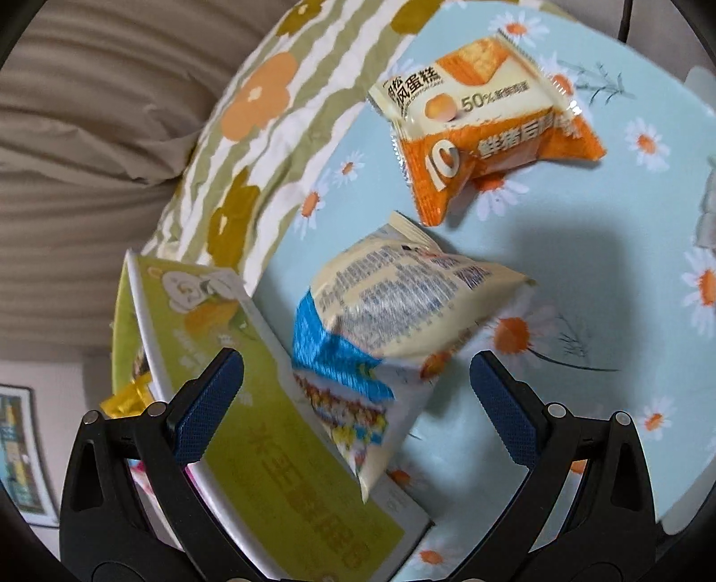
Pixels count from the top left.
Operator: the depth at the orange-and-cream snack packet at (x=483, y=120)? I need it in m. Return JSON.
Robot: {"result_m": 0.106}
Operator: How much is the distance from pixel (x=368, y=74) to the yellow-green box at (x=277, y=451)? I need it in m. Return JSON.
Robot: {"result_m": 0.590}
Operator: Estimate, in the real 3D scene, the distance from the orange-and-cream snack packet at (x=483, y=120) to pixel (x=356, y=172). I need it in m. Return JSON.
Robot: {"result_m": 0.123}
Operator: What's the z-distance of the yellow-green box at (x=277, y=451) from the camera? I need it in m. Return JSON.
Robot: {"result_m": 0.124}
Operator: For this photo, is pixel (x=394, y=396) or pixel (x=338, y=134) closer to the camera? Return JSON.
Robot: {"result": "pixel (x=394, y=396)"}
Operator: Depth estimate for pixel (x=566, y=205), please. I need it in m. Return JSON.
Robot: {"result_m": 0.126}
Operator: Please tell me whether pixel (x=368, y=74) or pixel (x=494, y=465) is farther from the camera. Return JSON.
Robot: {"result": "pixel (x=368, y=74)"}
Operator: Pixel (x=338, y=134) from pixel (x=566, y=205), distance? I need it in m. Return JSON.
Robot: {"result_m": 0.434}
